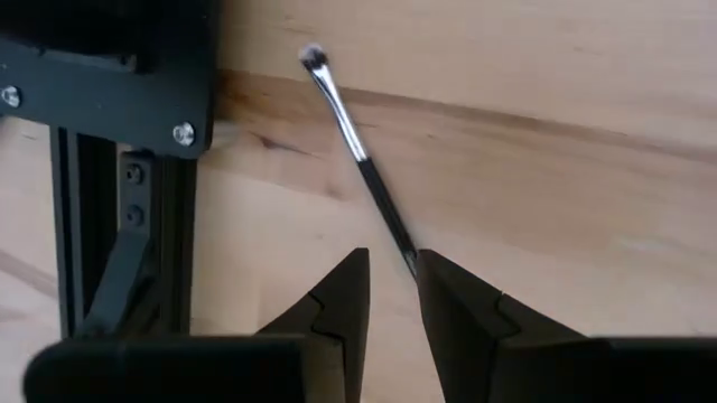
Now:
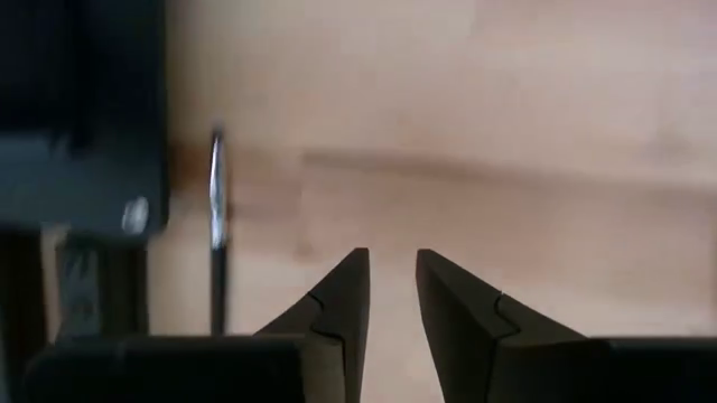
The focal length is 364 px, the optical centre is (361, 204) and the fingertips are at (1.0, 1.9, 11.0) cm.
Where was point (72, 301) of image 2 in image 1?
[128, 208]
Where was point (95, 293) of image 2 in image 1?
[148, 203]
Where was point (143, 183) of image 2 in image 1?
[192, 110]
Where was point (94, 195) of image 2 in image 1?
[150, 117]
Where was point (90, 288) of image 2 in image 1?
[144, 198]
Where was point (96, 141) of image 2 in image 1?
[158, 66]
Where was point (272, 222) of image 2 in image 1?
[309, 158]
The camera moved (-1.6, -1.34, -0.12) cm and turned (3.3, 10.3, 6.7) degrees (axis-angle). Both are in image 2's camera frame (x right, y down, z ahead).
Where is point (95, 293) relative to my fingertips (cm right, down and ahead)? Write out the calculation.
Match in image 1: (148, 203)
Lens distortion: small
Corrected for the turn = (148, 203) rotated by (-3.3, -10.3, -6.7) degrees = (51, 258)
Disparity in x = 51 − 95 = -44 px
Pixels from centre = 51 − 361 = -310 px
Depth = (focal length × move right − pixels from centre × move ahead) ÷ disparity = (364 × (-1.6) − (-310) × (-0.12)) ÷ (-44) = (-582.4 − 37.2) ÷ (-44) = -619.6 ÷ (-44) = 14.1 cm
Right of the camera = (x − centre x) × depth ÷ focal length = (95 − 361) × 14.1 ÷ 364 = -10.3 cm
Down from the camera = (y − centre y) × depth ÷ focal length = (293 − 204) × 14.1 ÷ 364 = 3.4 cm
Offset = (right, down, depth) − fingertips = (-10.3, 3.4, 14.1) − (1.0, 1.9, 11.0) = (-11.3, 1.5, 3.1) cm
Between the fingers? no
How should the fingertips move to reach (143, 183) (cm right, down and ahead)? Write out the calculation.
Match in image 1: (192, 110)
Lens distortion: small
Corrected for the turn = (192, 110) rotated by (-3.3, -10.3, -6.7) degrees = (97, 149)
Disparity in x = 97 − 143 = -46 px
Pixels from centre = 97 − 361 = -264 px
Depth = (focal length × move right − pixels from centre × move ahead) ÷ disparity = (364 × (-1.6) − (-264) × (-0.12)) ÷ (-46) = (-582.4 − 31.68) ÷ (-46) = -614.08 ÷ (-46) = 13.3 cm
Right of the camera = (x − centre x) × depth ÷ focal length = (143 − 361) × 13.3 ÷ 364 = -8.0 cm
Down from the camera = (y − centre y) × depth ÷ focal length = (183 − 204) × 13.3 ÷ 364 = -0.8 cm
Offset = (right, down, depth) − fingertips = (-8.0, -0.8, 13.3) − (1.0, 1.9, 11.0) = (-9.0, -2.7, 2.3) cm
Between the fingers? no
